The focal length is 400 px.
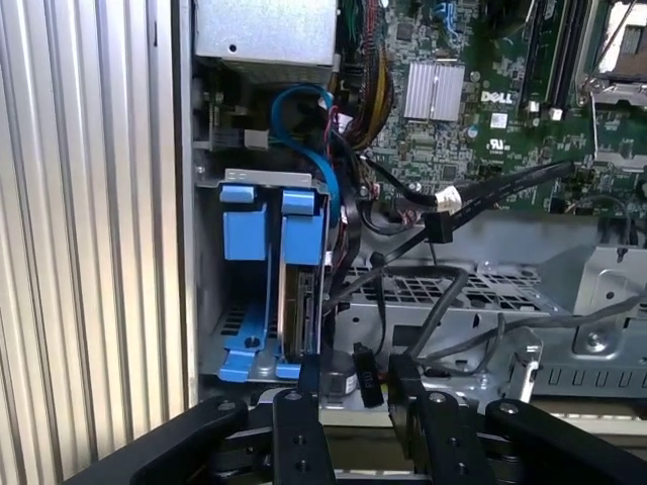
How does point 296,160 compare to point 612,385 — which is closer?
point 296,160

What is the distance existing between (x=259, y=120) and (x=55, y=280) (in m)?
0.269

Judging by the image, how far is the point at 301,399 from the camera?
0.360 ft

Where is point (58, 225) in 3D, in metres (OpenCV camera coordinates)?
(-0.243, -0.019, 0.361)

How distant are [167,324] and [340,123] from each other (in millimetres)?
256

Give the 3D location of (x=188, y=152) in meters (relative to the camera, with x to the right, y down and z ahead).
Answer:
(-0.063, -0.044, 0.186)

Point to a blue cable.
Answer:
(276, 113)

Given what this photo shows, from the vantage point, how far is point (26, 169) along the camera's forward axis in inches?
13.68

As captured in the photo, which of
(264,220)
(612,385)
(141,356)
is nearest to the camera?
(264,220)

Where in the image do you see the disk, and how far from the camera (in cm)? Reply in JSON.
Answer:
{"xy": [302, 313], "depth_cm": 22.9}

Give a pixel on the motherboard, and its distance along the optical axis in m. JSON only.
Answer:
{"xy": [475, 72], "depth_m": 0.316}

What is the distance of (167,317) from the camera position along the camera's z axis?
38.9cm

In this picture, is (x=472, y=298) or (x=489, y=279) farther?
(x=489, y=279)

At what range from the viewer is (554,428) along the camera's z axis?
0.098 meters

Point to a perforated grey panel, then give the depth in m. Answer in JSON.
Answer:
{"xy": [511, 287], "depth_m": 0.338}

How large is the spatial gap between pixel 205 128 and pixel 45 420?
1.289ft

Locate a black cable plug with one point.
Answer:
(368, 378)

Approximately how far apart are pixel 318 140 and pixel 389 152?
0.304 ft

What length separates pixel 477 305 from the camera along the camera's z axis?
0.298 meters

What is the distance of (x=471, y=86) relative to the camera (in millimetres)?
321

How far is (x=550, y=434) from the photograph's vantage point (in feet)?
0.311

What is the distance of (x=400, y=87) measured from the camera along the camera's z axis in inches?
12.54
